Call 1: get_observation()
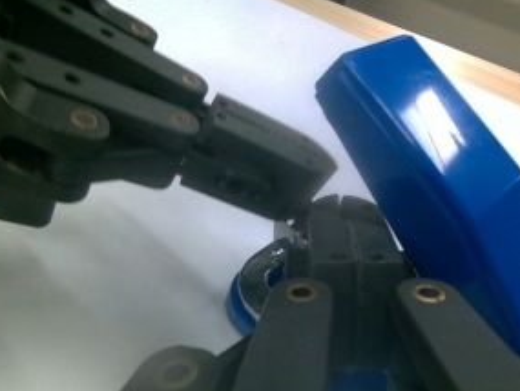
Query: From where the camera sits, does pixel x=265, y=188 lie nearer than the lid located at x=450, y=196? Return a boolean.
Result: False
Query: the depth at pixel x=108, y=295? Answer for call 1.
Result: Roughly 148 millimeters
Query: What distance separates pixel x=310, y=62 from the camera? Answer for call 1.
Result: Roughly 280 millimeters
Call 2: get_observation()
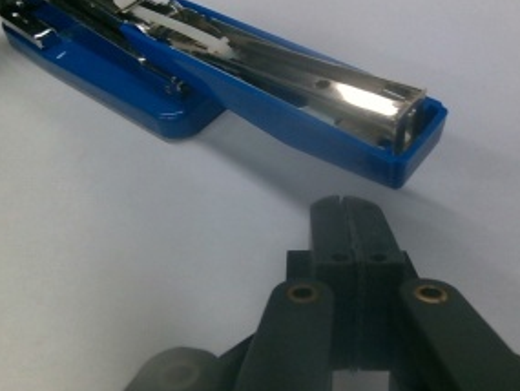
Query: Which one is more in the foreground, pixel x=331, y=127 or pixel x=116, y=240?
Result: Pixel x=331, y=127
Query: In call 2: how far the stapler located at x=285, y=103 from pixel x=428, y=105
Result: Roughly 37 millimeters
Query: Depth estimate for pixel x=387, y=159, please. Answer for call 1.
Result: Roughly 79 millimeters
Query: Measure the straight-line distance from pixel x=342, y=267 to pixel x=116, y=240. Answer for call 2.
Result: Roughly 86 millimeters
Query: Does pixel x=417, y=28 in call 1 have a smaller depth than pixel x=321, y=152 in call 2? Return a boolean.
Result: False
